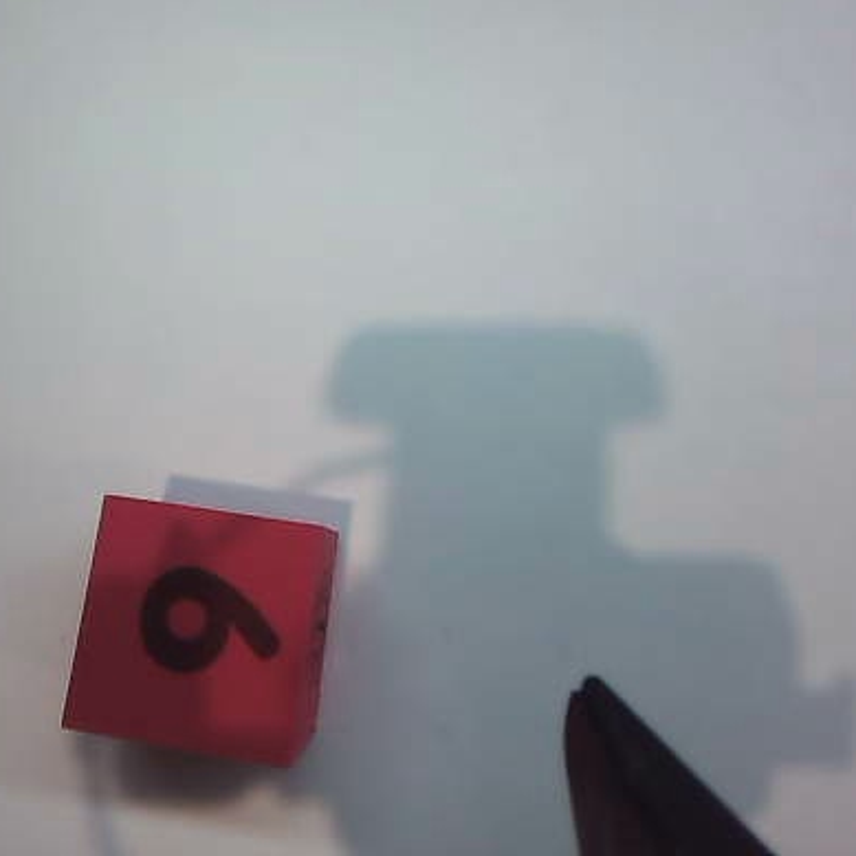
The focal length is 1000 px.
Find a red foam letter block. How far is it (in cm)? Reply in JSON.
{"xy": [203, 634], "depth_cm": 21.8}
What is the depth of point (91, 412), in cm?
28.7
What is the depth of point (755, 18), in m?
0.296
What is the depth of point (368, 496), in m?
0.272
